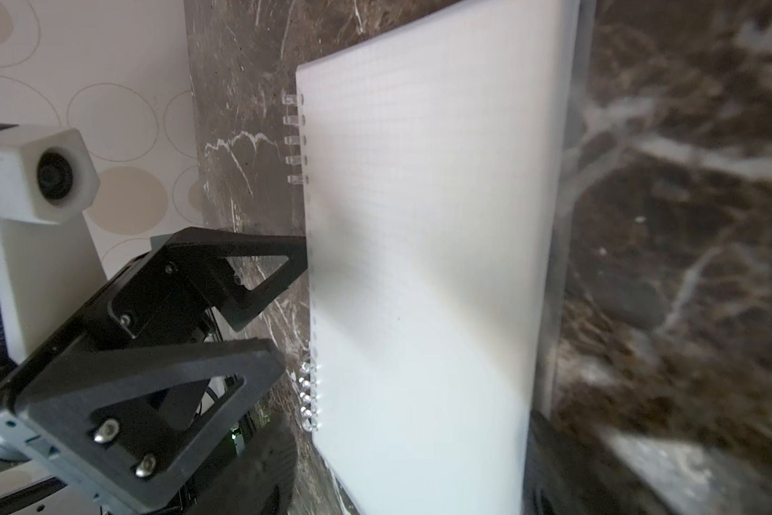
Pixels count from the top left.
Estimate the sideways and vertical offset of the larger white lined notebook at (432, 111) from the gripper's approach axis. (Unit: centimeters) The in-plane displacement from the gripper axis to the larger white lined notebook at (432, 111) amounts to 0.8 centimeters to the right and 6.7 centimeters up.
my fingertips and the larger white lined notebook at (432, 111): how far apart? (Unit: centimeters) The larger white lined notebook at (432, 111) is 8.9 centimeters away.
